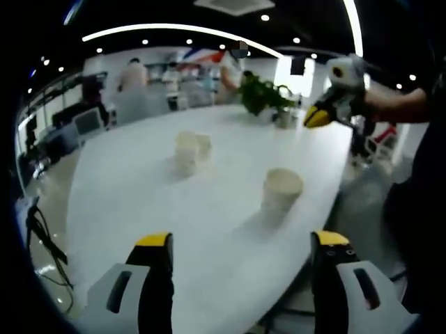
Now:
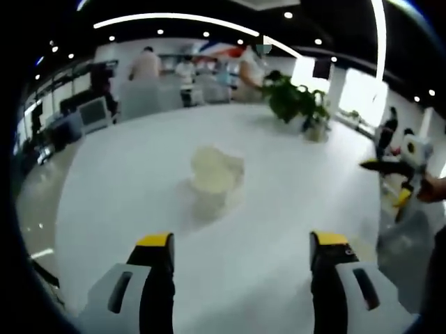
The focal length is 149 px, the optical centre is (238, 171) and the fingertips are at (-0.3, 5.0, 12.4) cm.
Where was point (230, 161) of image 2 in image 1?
[199, 138]
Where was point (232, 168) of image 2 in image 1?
[200, 143]
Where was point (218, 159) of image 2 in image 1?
[192, 138]
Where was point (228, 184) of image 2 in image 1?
[196, 155]
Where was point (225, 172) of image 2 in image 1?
[195, 146]
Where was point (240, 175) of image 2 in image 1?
[207, 149]
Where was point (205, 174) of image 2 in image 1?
[182, 152]
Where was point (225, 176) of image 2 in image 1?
[195, 149]
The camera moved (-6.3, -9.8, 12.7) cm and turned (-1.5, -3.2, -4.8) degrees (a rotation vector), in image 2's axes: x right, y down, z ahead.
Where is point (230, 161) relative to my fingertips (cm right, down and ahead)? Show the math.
Match in image 1: (199, 138)
Lens distortion: too large to triangulate
Depth by eye ≈ 30.7 cm
Right of the camera = (x − centre x) × depth / focal length = (230 − 238) × 30.7 / 149 = -1.6 cm
Down from the camera = (y − centre y) × depth / focal length = (161 − 171) × 30.7 / 149 = -2.1 cm
Offset = (right, down, depth) − fingertips = (-1.6, -2.1, 30.7) − (-0.3, 5.0, 12.4) = (-1.3, -7.1, 18.3) cm
Would closing now pinch that exact spot? no
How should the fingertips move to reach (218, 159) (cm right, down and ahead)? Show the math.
Match in image 1: (192, 138)
Lens distortion: too large to triangulate
Depth by eye ≈ 29.9 cm
Right of the camera = (x − centre x) × depth / focal length = (218 − 238) × 29.9 / 149 = -4.0 cm
Down from the camera = (y − centre y) × depth / focal length = (159 − 171) × 29.9 / 149 = -2.4 cm
Offset = (right, down, depth) − fingertips = (-4.0, -2.4, 29.9) − (-0.3, 5.0, 12.4) = (-3.7, -7.4, 17.5) cm
Would closing now pinch that exact spot? no
